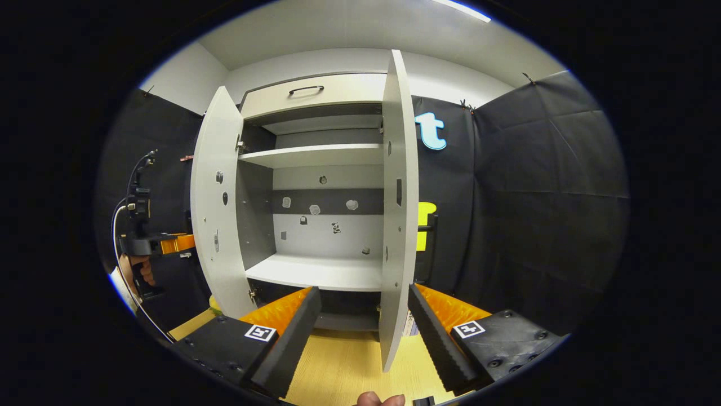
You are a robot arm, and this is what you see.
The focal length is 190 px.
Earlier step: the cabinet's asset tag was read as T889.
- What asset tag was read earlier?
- T889
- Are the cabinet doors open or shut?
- Both open
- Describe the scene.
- A pale cabinet with shelves and a drawer at the top stands in front of black cloth hangings. Two dark gripper jaws with orange parts and black-and-white markers reach in from the bottom of the view. Another gripper-like device is visible on the left, and part of a hand shows at the bottom edge.
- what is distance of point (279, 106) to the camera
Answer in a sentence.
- In this image, the depth of point (279, 106) is roughly 41.1 centimetres.
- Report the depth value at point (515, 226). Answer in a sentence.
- Point (515, 226) lies at roughly 59.5 centimetres from the camera.
